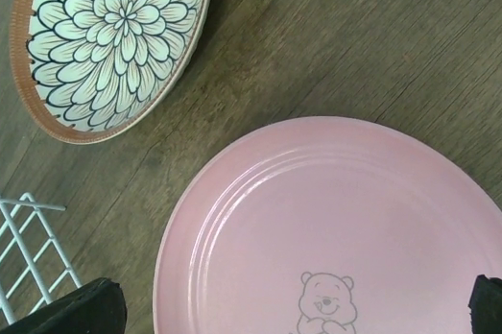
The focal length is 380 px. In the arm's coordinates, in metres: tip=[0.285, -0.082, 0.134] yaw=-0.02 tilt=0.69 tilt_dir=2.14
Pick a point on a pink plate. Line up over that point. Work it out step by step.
Pink plate: pixel (325, 248)
Going straight down, the gripper lands at: (384, 256)
Gap right in the picture ≈ -0.031 m
Gap up in the picture ≈ 0.003 m
Picture right, in the arm's axes = (cos(yaw), sin(yaw)) = (cos(-0.02), sin(-0.02)) = (1.000, -0.020)
Picture up, in the arm's axes = (-sin(yaw), cos(yaw)) = (0.020, 1.000)
Move = gap right · picture right + gap up · picture up = -0.031 · (1.000, -0.020) + 0.003 · (0.020, 1.000) = (-0.031, 0.004) m
Target = tip + move = (0.285, -0.082) + (-0.031, 0.004) = (0.254, -0.078) m
Length of the move = √((-0.031)² + 0.004²) = 0.031 m
Lined up to begin with (within 0.02 m)? 0.031 ≥ 0.02, so no
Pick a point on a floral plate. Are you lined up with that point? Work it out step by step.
Floral plate: pixel (110, 8)
Going straight down, the gripper lands at: (384, 256)
Gap right in the picture ≈ -0.214 m
Gap up in the picture ≈ 0.187 m
Picture right, in the arm's axes = (cos(yaw), sin(yaw)) = (cos(-0.02), sin(-0.02)) = (1.000, -0.020)
Picture up, in the arm's axes = (-sin(yaw), cos(yaw)) = (0.020, 1.000)
Move = gap right · picture right + gap up · picture up = -0.214 · (1.000, -0.020) + 0.187 · (0.020, 1.000) = (-0.210, 0.191) m
Target = tip + move = (0.285, -0.082) + (-0.210, 0.191) = (0.075, 0.109) m
Length of the move = √((-0.210)² + 0.191²) = 0.284 m
Lined up (within 0.02 m)? 0.284 ≥ 0.02, so no
